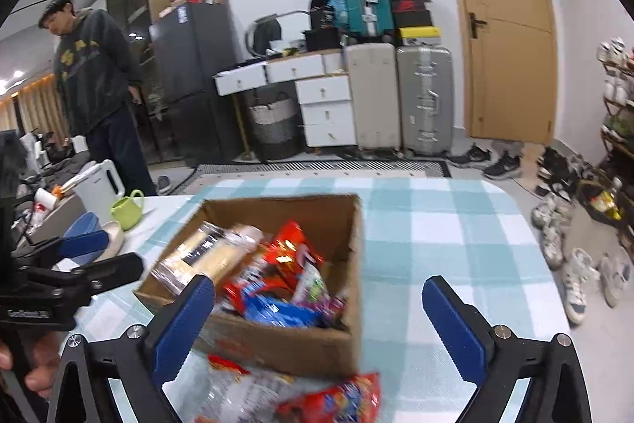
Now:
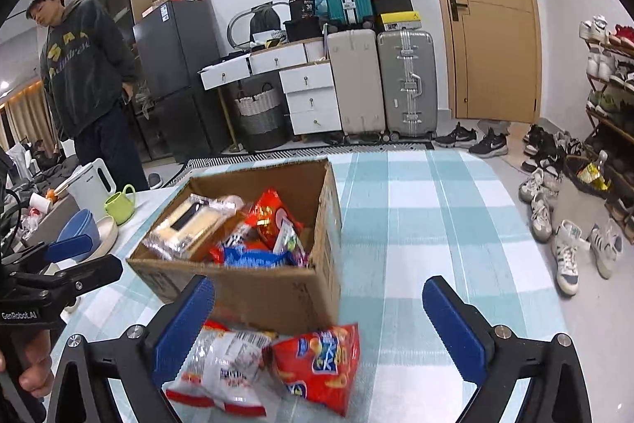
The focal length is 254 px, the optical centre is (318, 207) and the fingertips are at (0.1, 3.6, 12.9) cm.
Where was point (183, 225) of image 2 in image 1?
[197, 260]
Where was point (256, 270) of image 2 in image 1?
[283, 328]
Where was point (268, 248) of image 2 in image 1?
[289, 288]
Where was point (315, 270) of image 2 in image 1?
[348, 334]
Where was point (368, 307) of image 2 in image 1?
[390, 352]
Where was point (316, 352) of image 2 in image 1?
[340, 407]
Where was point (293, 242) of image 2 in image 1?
[317, 285]
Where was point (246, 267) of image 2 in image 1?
[272, 324]
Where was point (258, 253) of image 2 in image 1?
[283, 306]
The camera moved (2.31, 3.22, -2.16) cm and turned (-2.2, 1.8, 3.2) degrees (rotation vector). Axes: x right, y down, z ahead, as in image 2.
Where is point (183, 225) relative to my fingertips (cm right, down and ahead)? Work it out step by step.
Same point in image 1: (197, 260)
Lens distortion: too large to triangulate
Depth ≈ 26.4 cm
Right of the camera ≈ -15.6 cm
Down from the camera ≈ 2.1 cm
From the fingertips = (right, down, depth) − fingertips = (-15.6, 2.1, 26.4) − (0.1, 3.6, 12.9) = (-15.7, -1.5, 13.5) cm
Would closing now pinch that exact spot? no
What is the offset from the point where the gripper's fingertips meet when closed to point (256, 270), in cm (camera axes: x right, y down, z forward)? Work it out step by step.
Same point in image 1: (283, 328)
Lens distortion: too large to triangulate
Depth ≈ 18.9 cm
Right of the camera ≈ -4.8 cm
Down from the camera ≈ 4.9 cm
From the fingertips = (right, down, depth) − fingertips = (-4.8, 4.9, 18.9) − (0.1, 3.6, 12.9) = (-4.9, 1.3, 6.0) cm
Would closing now pinch that exact spot? no
